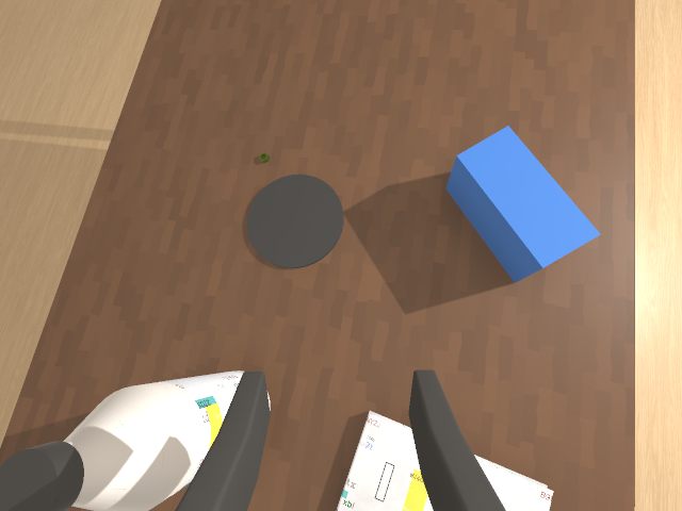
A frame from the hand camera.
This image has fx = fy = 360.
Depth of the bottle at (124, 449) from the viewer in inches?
6.9 inches

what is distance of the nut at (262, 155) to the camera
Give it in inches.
15.8 inches

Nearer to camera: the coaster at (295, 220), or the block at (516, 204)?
the block

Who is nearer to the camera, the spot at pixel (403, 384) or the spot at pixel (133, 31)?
the spot at pixel (403, 384)

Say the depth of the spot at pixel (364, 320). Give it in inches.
13.6 inches

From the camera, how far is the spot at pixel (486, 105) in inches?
15.1 inches

